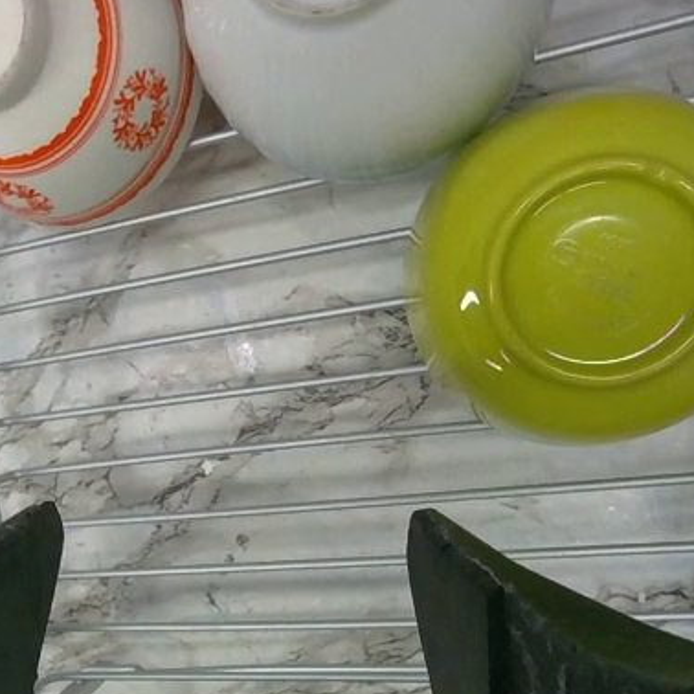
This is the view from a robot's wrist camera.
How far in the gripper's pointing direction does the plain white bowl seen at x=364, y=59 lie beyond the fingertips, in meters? I'd say 0.12 meters.
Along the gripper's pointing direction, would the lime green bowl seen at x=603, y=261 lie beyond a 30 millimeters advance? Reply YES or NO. YES
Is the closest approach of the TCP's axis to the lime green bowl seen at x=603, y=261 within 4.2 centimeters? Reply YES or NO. NO
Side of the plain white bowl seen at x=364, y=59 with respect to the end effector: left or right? Right.
